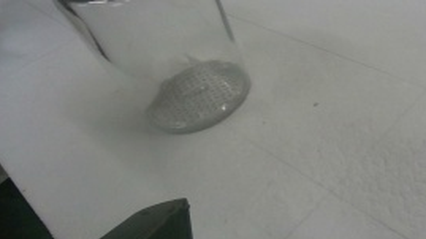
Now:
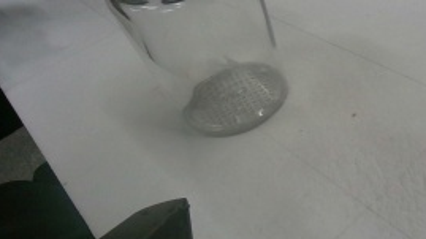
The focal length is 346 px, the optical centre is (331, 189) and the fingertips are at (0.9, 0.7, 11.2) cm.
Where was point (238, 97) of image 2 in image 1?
[200, 94]
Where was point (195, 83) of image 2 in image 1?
[157, 82]
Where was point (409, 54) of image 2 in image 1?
[368, 44]
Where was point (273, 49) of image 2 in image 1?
[233, 46]
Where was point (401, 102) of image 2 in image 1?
[361, 89]
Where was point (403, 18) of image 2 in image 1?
[361, 10]
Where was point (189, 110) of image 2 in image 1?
[151, 109]
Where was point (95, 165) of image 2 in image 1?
[56, 170]
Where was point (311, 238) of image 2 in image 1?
[275, 224]
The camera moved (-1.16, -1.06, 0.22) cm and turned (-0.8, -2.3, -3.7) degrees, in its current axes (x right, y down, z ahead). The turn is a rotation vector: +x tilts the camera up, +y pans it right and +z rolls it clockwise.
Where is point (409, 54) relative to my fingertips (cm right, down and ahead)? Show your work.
Match in image 1: (368, 44)
Lens distortion: small
With the camera's turn undone = (368, 44) rotated by (0.8, 2.3, 3.7) degrees = (392, 41)
Shift in x = 392 − 409 = -17 px
Pixels from centre = 392 − 331 = 61 px
Depth = (focal length × move right − pixels from centre × move ahead) ÷ shift = (346 × (-1.16) − 61 × 0.22) ÷ (-17) = (-401.36 − 13.42) ÷ (-17) = -414.78 ÷ (-17) = 24.4 cm
Right of the camera = (x − centre x) × depth ÷ focal length = (409 − 331) × 24.4 ÷ 346 = 5.5 cm
Down from the camera = (y − centre y) × depth ÷ focal length = (54 − 189) × 24.4 ÷ 346 = -9.5 cm
From the fingertips = (right, down, depth) − fingertips = (5.5, -9.5, 24.4) − (0.9, 0.7, 11.2) = (4.6, -10.2, 13.2) cm
If I closed now, would that point be between the fingertips? no
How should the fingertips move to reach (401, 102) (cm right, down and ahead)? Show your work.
Match in image 1: (361, 89)
Lens distortion: small
With the camera's turn undone = (361, 89) rotated by (0.8, 2.3, 3.7) degrees = (382, 86)
Shift in x = 382 − 401 = -19 px
Pixels from centre = 382 − 331 = 51 px
Depth = (focal length × move right − pixels from centre × move ahead) ÷ shift = (346 × (-1.16) − 51 × 0.22) ÷ (-19) = (-401.36 − 11.22) ÷ (-19) = -412.58 ÷ (-19) = 21.7 cm
Right of the camera = (x − centre x) × depth ÷ focal length = (401 − 331) × 21.7 ÷ 346 = 4.4 cm
Down from the camera = (y − centre y) × depth ÷ focal length = (102 − 189) × 21.7 ÷ 346 = -5.5 cm
From the fingertips = (right, down, depth) − fingertips = (4.4, -5.5, 21.7) − (0.9, 0.7, 11.2) = (3.5, -6.2, 10.5) cm
If I closed now, would that point be between the fingertips? no
